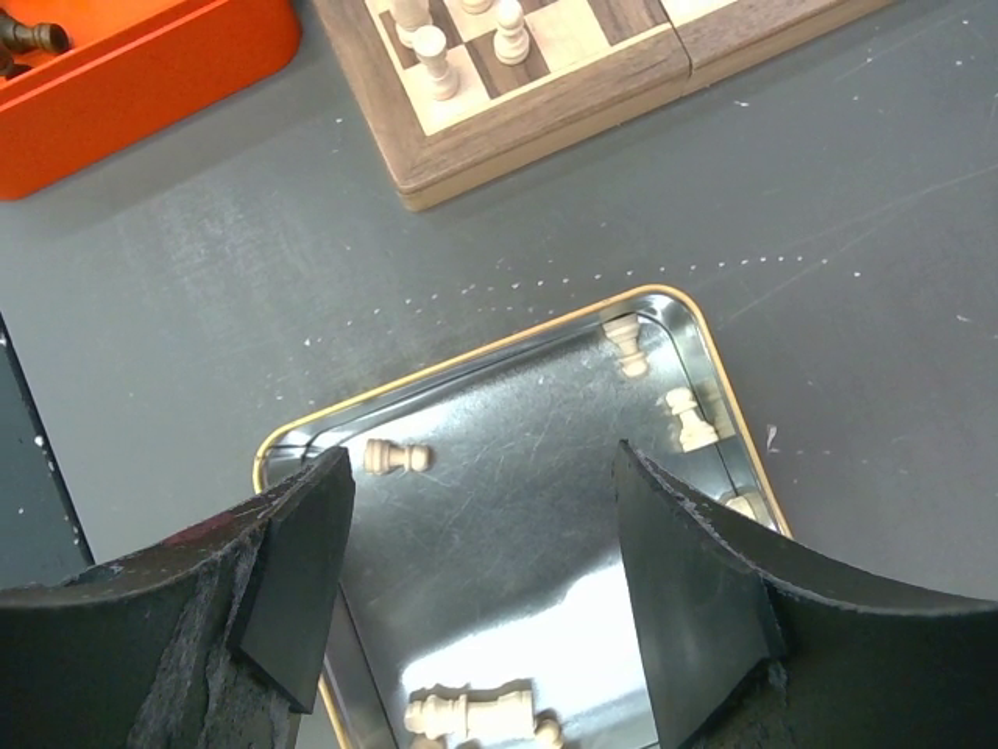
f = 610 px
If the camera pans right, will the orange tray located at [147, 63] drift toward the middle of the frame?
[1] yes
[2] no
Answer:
[2] no
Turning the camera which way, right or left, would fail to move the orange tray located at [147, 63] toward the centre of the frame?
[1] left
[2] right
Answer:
[2] right
